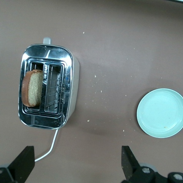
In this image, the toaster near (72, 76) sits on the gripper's left.
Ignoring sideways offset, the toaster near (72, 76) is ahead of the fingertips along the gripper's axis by 27 cm.
